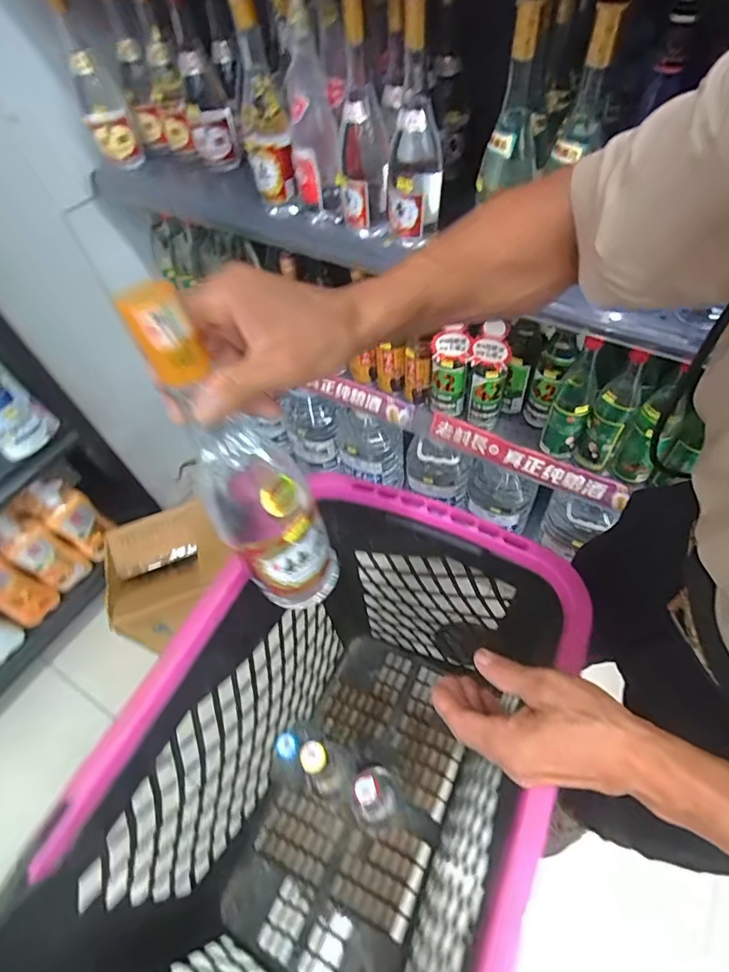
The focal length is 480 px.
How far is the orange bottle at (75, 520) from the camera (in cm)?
112.6
